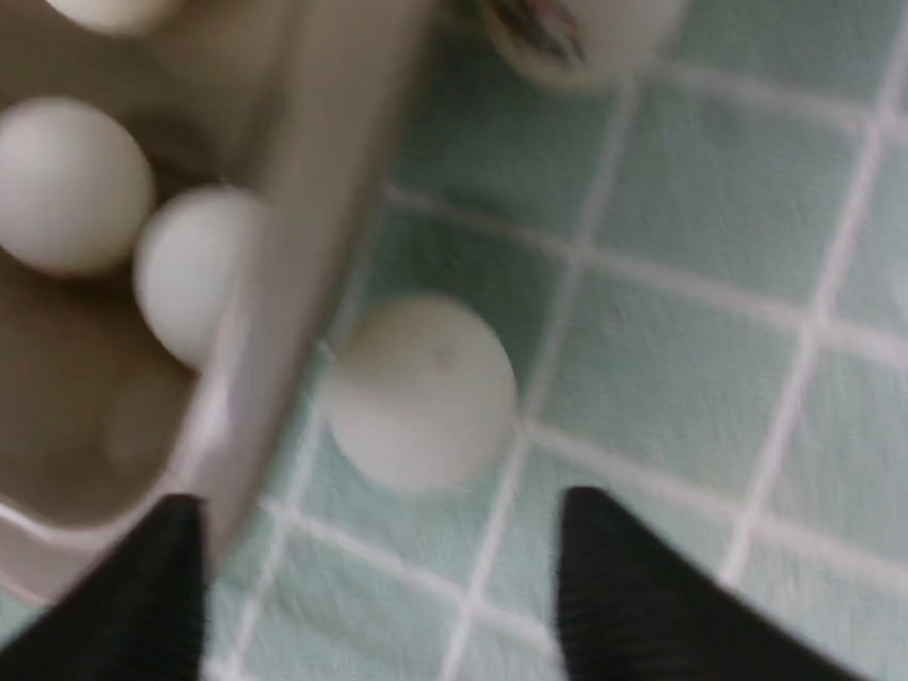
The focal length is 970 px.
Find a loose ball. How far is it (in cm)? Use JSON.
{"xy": [423, 391], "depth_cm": 20.8}
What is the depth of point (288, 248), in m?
0.149
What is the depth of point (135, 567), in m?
0.096
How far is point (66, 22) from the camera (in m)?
0.258
